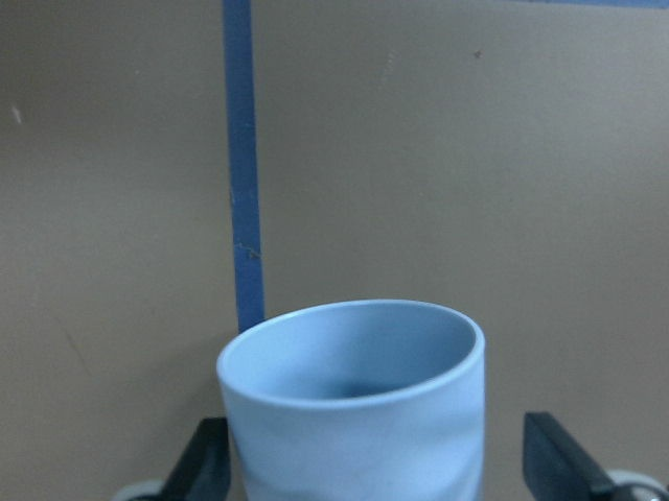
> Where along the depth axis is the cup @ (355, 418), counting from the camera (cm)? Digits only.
11.8
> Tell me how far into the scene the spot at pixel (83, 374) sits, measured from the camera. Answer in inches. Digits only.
6.8
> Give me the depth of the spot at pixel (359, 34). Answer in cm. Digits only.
18.3
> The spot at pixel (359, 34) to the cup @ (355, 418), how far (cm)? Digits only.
13.9
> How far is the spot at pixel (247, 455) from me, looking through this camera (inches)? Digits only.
5.1
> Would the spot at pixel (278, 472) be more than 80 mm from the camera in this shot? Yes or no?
yes
